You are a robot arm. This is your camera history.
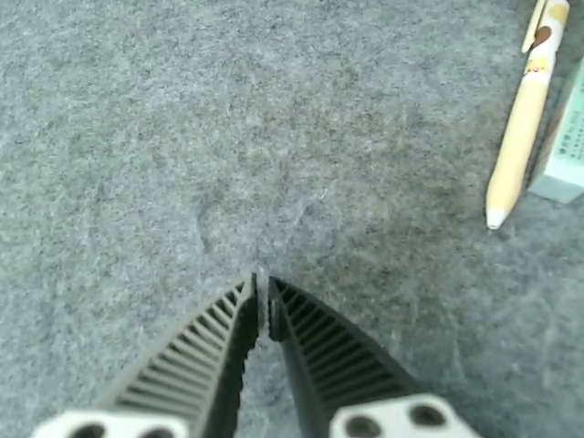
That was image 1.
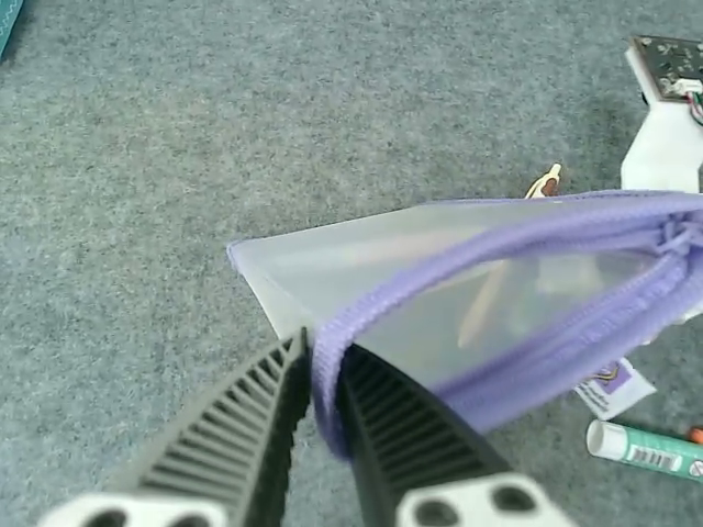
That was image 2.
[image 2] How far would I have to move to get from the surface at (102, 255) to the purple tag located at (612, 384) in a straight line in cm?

32.1 centimeters

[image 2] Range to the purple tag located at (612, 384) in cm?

29.6 centimeters

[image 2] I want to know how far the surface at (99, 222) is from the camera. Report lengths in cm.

32.0 centimeters

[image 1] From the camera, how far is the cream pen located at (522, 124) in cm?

16.7 centimeters

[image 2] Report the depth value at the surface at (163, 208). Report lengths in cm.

32.5 centimeters

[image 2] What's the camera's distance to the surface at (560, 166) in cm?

34.4 centimeters

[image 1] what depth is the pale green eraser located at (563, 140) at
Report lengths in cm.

15.5 centimeters

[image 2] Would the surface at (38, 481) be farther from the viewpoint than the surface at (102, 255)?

no

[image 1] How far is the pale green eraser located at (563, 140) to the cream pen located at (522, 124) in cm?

1.7 centimeters

